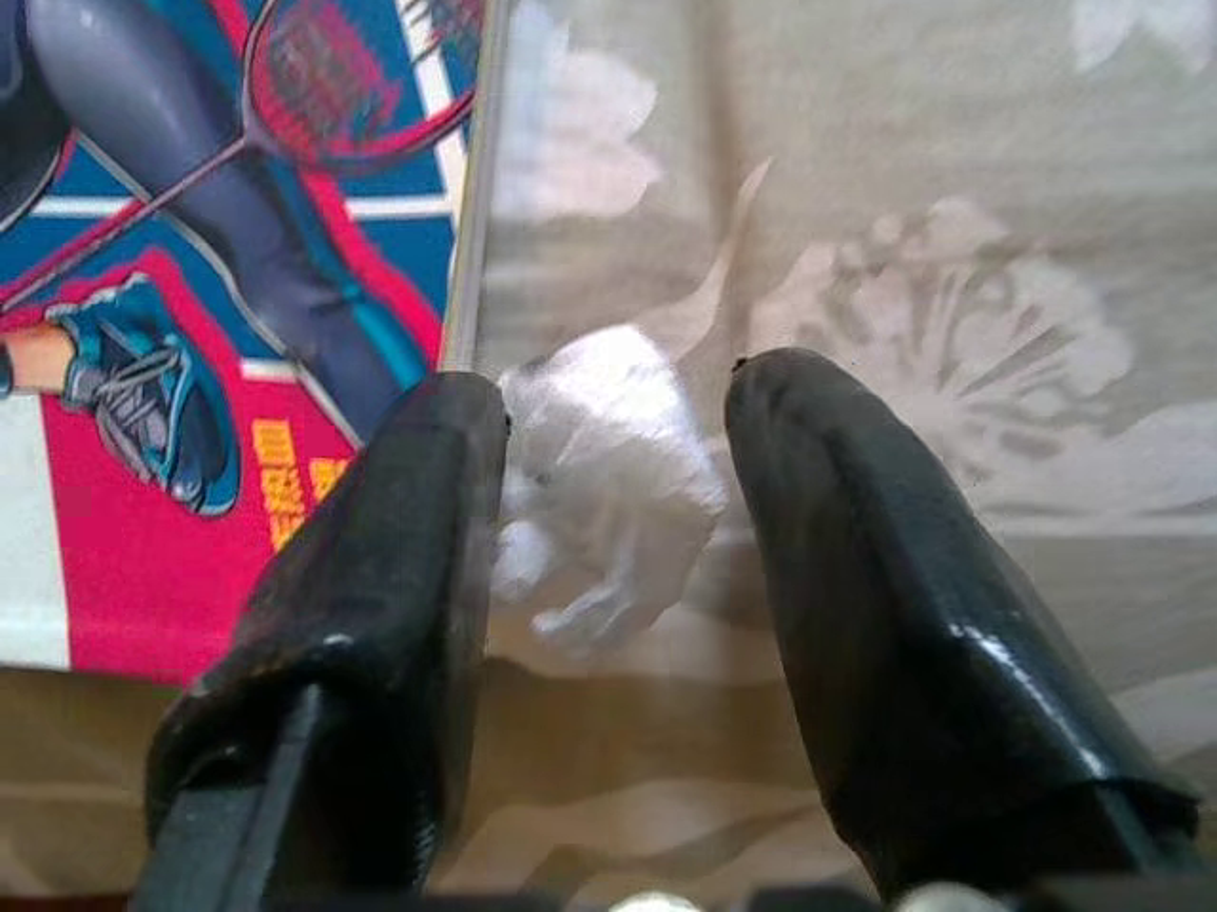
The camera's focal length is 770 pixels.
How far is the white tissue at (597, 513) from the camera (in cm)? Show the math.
True size ≈ 4.2 cm
Edges: (532, 363), (647, 626)
Size in the image = sqrt((647 - 532)^2 + (626 - 363)^2) = 287 px
Distance = focal length * true size / size in the image = 770 * 4.2 / 287 = 11.3 cm
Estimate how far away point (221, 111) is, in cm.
12.6
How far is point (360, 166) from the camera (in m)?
0.123
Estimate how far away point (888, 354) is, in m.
0.114
